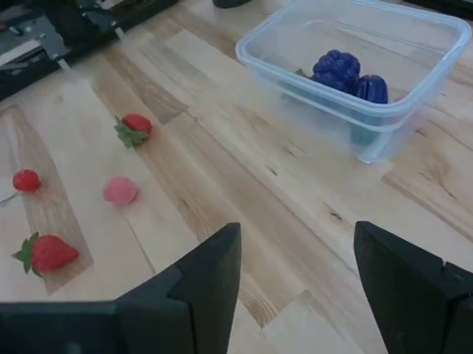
Input: Relative to my gripper, is the strawberry @ (44, 255) on the left or the right?
Output: left
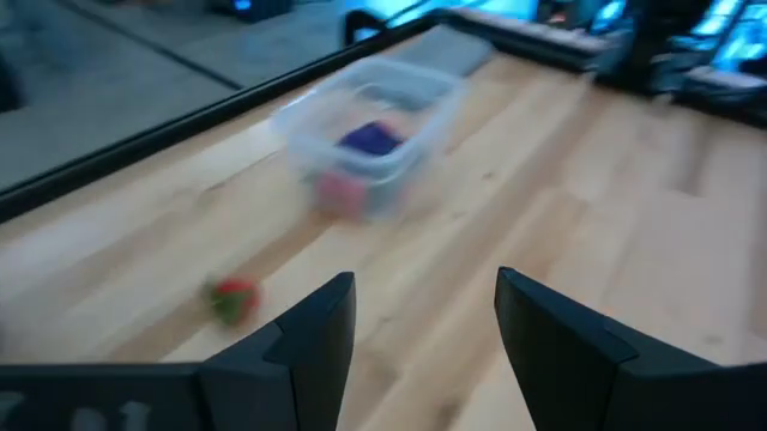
Input: Relative to my gripper, is the red toy strawberry @ (233, 292) on the left or the right?
Output: left
